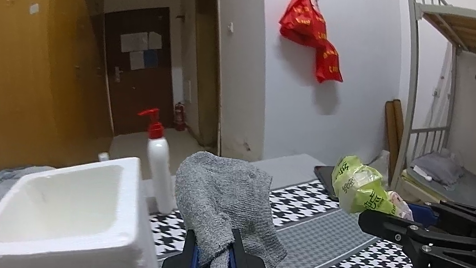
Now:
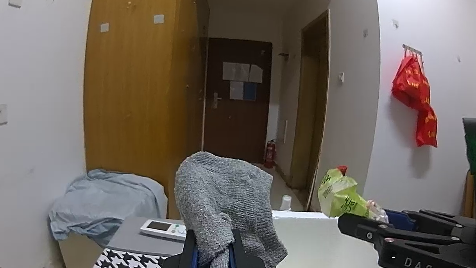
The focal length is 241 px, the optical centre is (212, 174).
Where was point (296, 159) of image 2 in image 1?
[202, 116]
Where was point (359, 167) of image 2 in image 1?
[257, 111]
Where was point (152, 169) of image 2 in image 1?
[49, 157]
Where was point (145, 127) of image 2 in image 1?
[35, 117]
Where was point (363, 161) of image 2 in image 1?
[259, 105]
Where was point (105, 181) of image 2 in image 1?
[11, 180]
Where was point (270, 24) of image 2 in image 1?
out of view
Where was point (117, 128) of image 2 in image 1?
[12, 125]
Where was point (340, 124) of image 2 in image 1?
[234, 74]
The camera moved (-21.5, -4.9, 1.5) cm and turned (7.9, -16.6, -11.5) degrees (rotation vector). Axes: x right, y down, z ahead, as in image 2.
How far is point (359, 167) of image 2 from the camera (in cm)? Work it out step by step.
In image 1: (257, 111)
Lens distortion: too large to triangulate
Depth ≈ 142.5 cm
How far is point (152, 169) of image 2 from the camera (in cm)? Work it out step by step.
In image 1: (49, 157)
Lens distortion: too large to triangulate
Depth ≈ 149.2 cm
